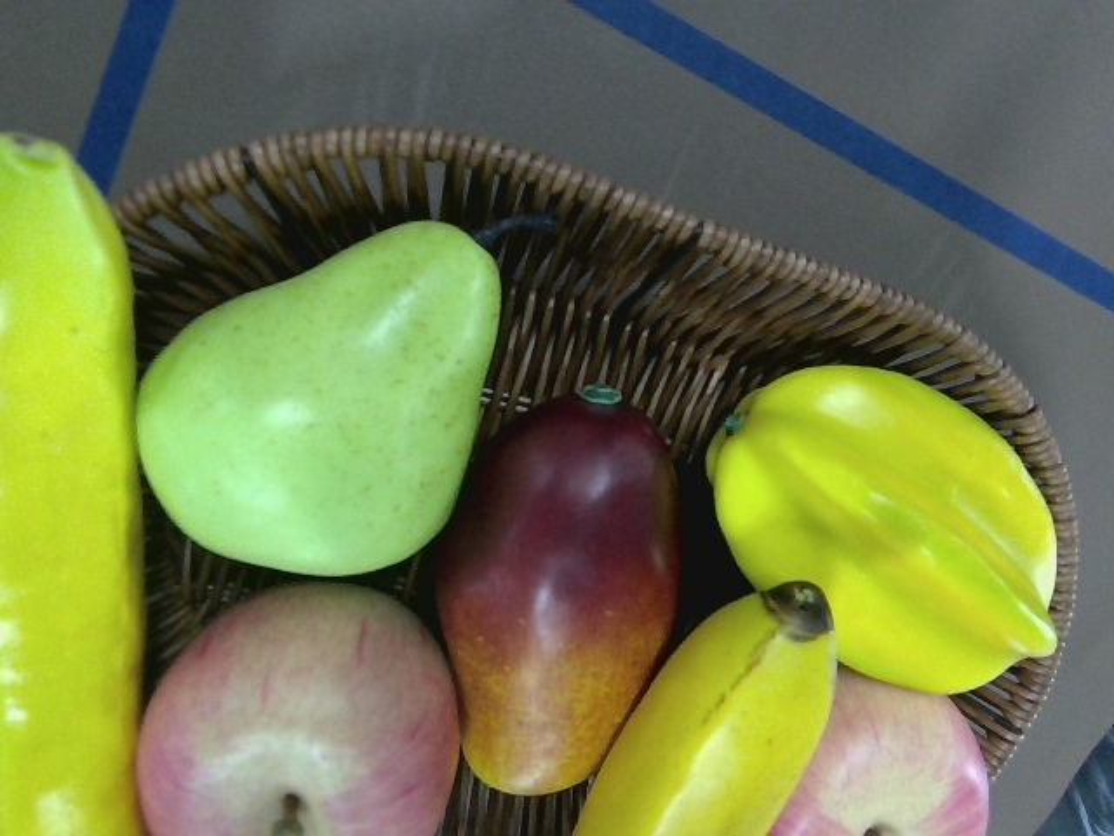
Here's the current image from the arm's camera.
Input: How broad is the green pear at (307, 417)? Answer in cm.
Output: Around 7.9 centimetres, I'd say.
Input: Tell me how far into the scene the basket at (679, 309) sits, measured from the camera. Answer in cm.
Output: Maybe 21.8 centimetres.
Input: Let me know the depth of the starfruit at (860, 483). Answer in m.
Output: 0.191 metres or so.
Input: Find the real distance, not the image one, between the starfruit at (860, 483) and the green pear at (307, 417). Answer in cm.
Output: I get 12.7 centimetres.
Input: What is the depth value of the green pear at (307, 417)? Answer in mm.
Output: It's roughly 165 millimetres from the lens.
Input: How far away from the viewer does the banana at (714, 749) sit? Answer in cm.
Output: About 17.7 centimetres from the camera.
